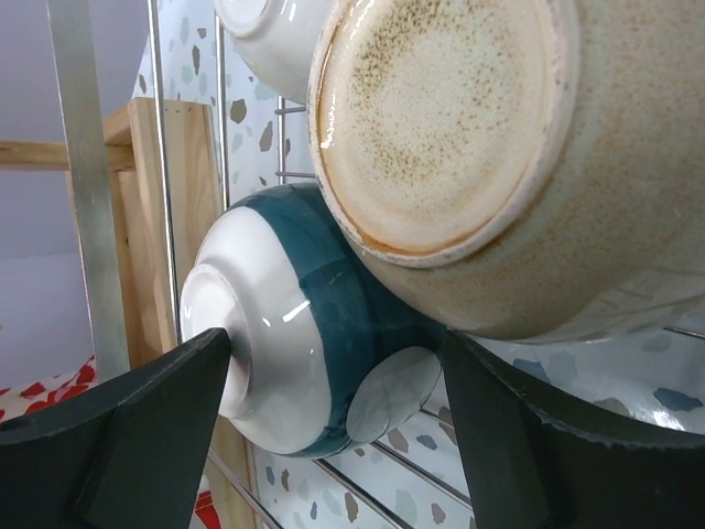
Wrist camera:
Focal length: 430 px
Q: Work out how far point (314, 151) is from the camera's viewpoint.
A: 0.097 meters
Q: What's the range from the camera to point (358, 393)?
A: 0.131 meters
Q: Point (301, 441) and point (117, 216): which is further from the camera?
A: Point (117, 216)
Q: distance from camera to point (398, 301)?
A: 0.134 meters
